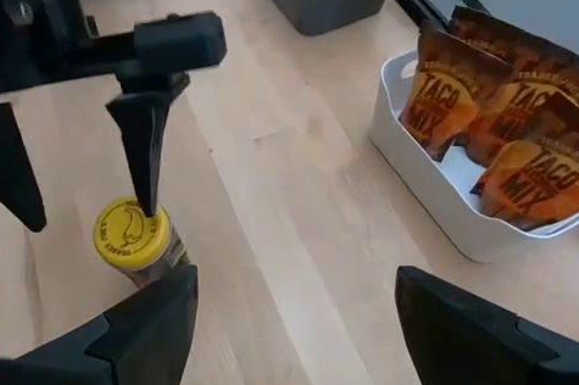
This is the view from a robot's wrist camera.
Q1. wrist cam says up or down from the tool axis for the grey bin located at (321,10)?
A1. up

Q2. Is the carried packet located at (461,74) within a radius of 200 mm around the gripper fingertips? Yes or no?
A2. No.

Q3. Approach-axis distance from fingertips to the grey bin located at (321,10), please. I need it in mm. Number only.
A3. 408

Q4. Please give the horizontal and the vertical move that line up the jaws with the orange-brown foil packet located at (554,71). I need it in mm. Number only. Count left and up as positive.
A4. -217, +51

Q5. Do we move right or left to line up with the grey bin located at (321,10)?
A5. right

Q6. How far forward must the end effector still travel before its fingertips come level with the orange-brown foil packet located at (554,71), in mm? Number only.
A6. 224

